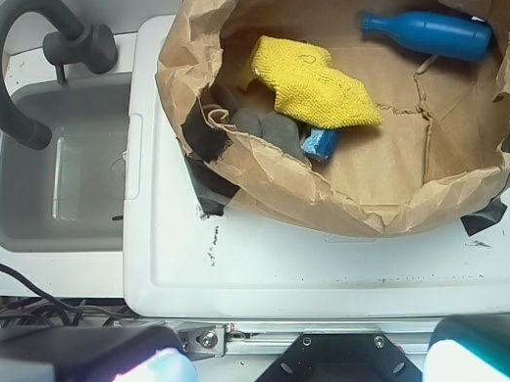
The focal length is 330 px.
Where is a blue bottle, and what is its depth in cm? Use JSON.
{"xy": [434, 33], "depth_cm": 26.7}
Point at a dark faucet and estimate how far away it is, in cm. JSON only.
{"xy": [57, 42], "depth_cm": 28.9}
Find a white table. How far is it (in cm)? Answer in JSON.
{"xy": [341, 271], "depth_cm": 28.7}
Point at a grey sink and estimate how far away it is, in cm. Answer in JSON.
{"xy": [57, 168], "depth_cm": 37.9}
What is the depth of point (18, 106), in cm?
34.0
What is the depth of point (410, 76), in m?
0.298
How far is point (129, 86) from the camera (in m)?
0.332
